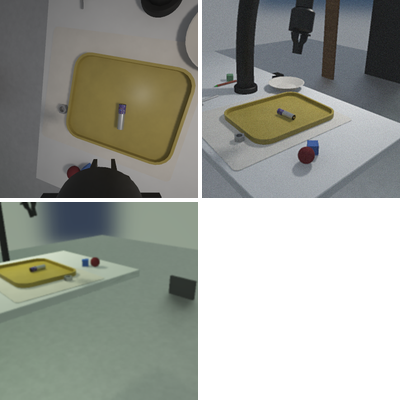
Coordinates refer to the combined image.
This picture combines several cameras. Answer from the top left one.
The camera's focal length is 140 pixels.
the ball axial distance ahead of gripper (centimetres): 21.4
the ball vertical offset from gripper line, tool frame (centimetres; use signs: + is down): +13.3
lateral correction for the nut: left
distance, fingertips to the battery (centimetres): 18.3
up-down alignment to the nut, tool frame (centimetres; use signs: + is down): -4.4
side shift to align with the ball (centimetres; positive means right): -10.2
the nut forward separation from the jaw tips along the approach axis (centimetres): 24.2
